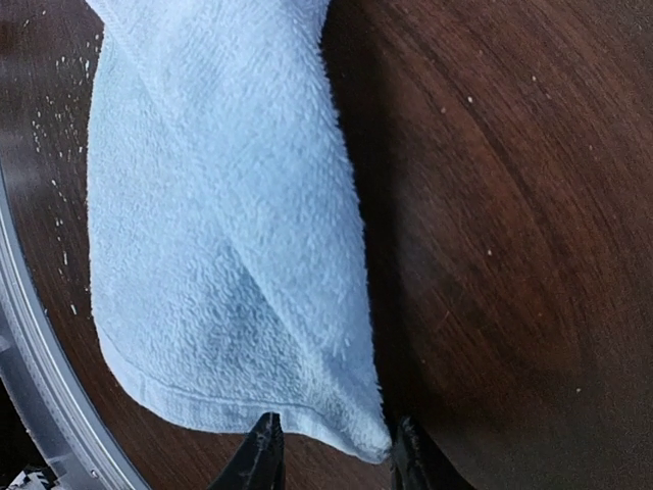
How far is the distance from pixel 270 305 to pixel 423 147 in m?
0.054

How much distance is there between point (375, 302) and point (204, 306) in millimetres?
47

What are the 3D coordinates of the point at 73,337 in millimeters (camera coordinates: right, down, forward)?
(-174, 64, 183)

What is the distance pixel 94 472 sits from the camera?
9.87 inches

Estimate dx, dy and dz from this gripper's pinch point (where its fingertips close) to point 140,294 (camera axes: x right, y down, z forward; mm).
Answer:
(-66, -37, 11)

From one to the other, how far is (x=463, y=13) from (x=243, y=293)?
90 millimetres

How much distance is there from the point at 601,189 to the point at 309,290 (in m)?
0.072

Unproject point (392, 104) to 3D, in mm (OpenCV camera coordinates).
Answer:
(15, -34, 79)

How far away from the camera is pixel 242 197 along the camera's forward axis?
0.076m

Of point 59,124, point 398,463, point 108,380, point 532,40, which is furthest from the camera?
point 108,380

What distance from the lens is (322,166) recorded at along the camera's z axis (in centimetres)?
7.1

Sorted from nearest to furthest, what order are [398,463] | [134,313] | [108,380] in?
[398,463]
[134,313]
[108,380]

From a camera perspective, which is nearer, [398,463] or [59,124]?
[398,463]

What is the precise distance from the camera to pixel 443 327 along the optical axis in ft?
0.276

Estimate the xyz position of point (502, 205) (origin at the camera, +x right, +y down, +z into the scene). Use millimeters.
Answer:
(40, -9, 73)

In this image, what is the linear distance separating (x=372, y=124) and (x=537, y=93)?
41 millimetres

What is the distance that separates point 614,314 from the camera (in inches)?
2.55

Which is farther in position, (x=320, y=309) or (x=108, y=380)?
(x=108, y=380)

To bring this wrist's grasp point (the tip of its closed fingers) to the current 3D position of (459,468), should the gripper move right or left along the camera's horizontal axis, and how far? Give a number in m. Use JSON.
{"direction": "right", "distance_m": 0.039}

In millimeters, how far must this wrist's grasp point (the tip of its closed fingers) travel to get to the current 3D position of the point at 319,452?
29

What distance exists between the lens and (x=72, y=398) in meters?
0.218

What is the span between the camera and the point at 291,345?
0.280ft

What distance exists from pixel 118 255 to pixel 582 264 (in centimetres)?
14.1

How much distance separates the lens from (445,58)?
7.2 cm

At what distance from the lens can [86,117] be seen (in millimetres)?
135

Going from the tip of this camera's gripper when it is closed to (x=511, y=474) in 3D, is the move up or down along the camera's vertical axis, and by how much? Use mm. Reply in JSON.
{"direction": "down", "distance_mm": 18}
